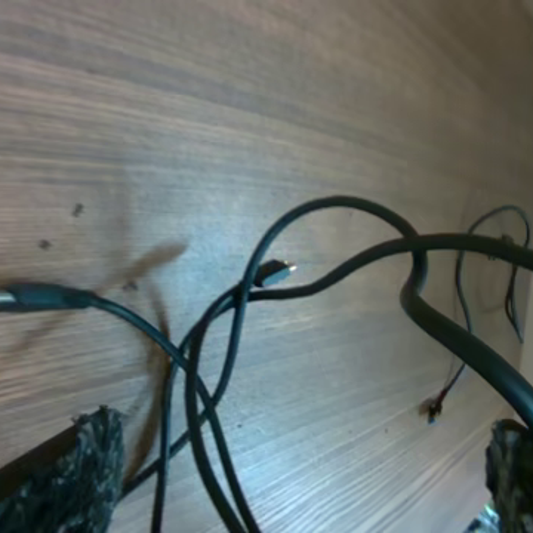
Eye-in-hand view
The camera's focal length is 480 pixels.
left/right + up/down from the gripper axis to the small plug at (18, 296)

left by 0.133 meters, then down by 0.034 meters

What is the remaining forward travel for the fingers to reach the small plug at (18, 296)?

approximately 0.117 meters

